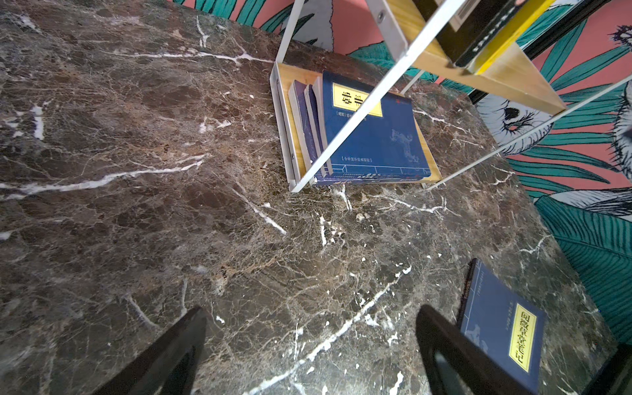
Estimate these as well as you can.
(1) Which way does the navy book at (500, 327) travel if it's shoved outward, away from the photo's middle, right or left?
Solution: right
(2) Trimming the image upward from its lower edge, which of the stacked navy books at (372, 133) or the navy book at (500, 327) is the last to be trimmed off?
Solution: the stacked navy books
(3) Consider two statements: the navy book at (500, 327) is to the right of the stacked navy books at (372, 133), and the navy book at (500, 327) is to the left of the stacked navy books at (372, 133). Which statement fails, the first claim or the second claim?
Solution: the second claim
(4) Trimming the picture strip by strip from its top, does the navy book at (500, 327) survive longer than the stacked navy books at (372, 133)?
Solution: yes
